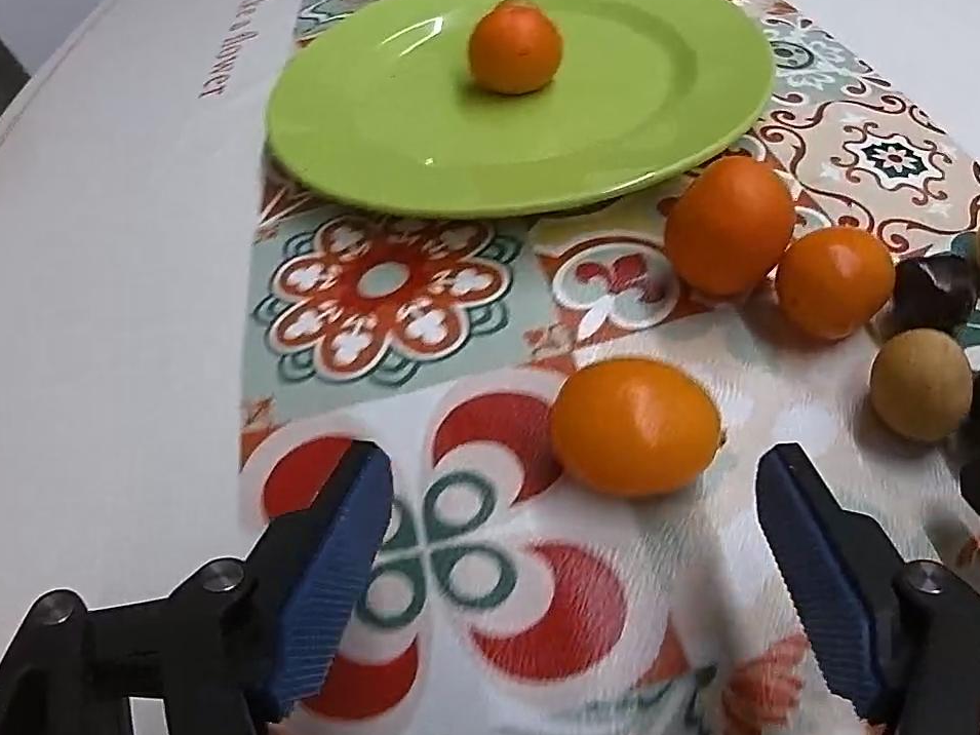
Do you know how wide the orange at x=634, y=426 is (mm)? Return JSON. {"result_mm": 37}
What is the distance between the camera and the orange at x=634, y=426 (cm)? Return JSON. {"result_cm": 12.9}
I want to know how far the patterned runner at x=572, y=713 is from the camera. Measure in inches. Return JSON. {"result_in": 4.3}
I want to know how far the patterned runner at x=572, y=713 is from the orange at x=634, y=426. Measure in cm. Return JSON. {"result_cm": 6.4}
